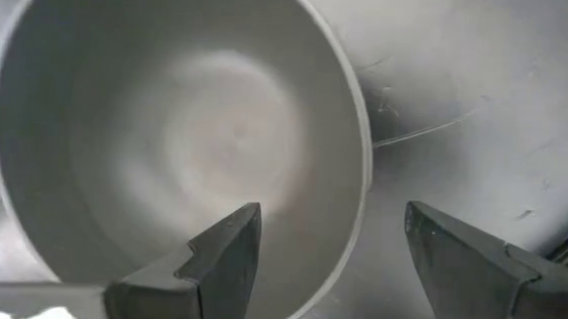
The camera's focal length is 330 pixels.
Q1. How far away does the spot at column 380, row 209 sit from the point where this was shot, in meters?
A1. 0.171

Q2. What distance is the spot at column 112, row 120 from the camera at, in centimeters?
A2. 16.6

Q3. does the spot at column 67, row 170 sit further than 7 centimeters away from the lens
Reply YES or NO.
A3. YES

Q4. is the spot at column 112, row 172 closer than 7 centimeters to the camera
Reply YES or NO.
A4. NO

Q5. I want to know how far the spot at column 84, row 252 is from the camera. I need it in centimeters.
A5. 14.8

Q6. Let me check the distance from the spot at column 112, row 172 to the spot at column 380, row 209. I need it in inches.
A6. 5.4

